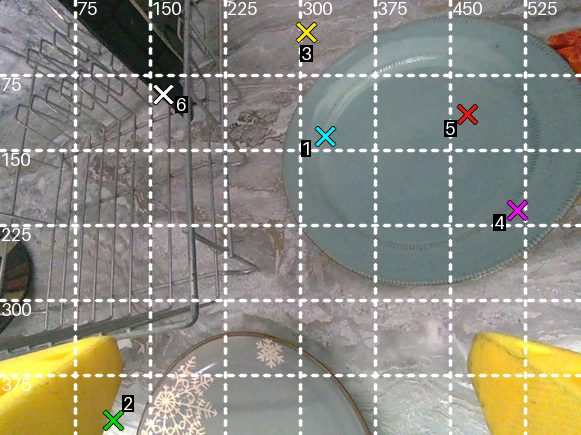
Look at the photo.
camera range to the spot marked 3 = 0.376 m
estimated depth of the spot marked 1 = 0.319 m
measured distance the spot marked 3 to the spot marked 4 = 0.275 m
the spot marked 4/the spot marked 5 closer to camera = the spot marked 4
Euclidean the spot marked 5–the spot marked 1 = 0.116 m
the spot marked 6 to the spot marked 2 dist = 0.319 m
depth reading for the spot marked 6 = 0.321 m
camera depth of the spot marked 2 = 0.345 m
